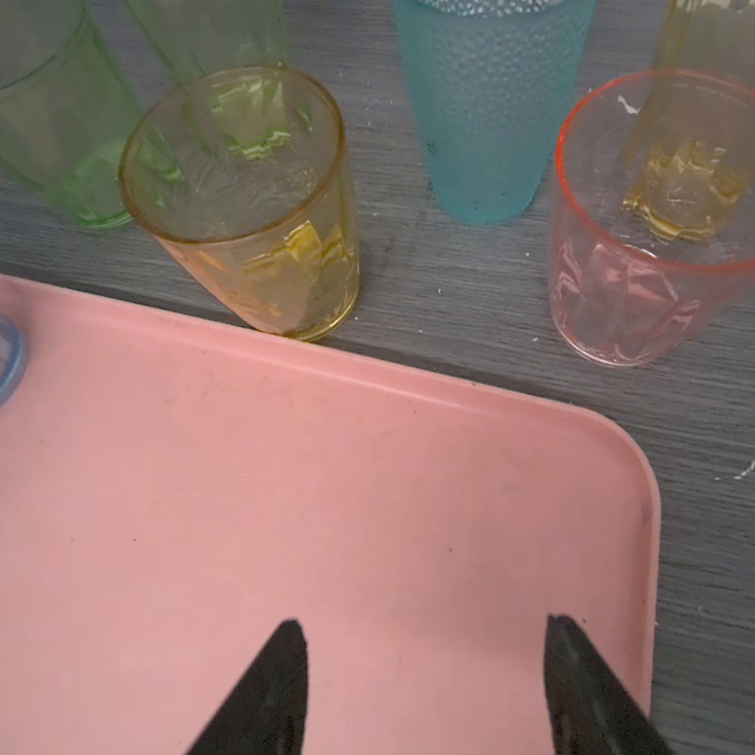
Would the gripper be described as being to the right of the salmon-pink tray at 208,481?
yes
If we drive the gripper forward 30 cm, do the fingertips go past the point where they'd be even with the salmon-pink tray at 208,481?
yes
